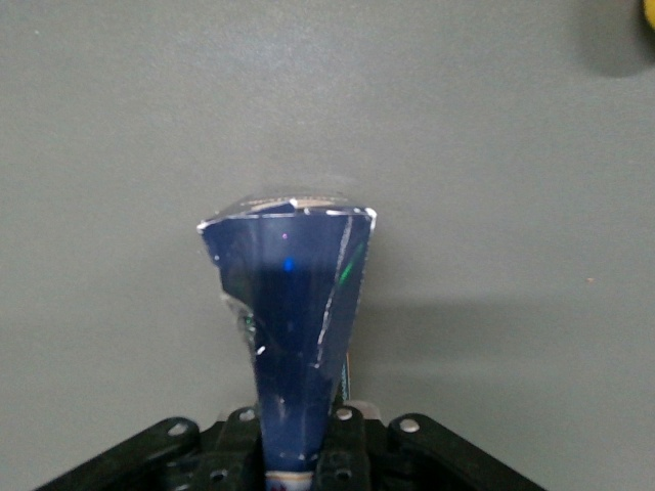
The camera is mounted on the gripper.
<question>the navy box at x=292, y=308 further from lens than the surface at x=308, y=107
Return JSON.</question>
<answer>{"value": false}</answer>
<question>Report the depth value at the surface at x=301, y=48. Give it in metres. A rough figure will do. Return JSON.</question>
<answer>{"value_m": 0.21}</answer>
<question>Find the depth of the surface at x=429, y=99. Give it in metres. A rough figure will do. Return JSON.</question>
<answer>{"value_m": 0.21}</answer>
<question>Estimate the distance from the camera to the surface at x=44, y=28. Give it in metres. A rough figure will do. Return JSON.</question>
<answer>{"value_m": 0.21}</answer>
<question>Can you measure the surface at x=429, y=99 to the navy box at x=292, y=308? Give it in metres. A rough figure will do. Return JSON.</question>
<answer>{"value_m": 0.16}</answer>
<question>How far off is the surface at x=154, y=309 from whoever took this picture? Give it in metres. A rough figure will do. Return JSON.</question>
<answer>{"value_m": 0.23}</answer>
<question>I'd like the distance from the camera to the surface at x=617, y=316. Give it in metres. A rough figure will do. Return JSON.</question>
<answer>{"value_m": 0.23}</answer>
